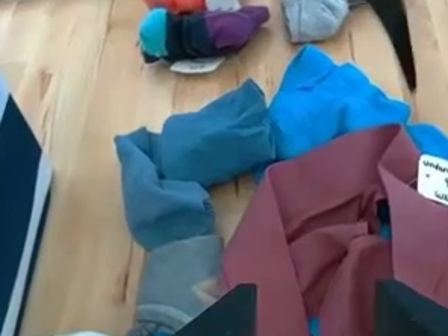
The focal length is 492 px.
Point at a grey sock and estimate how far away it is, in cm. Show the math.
Position in the image: (314, 11)
Endpoints: (285, 16), (348, 6)
Apparent size = sqrt((348 - 285)^2 + (16 - 6)^2) = 64 px
Actual size: about 6.6 cm
Distance = focal length * actual size / apparent size = 492 * 6.6 / 64 = 50.7 cm
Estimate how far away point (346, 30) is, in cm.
51.8
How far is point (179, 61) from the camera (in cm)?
50.7
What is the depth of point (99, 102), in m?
0.507
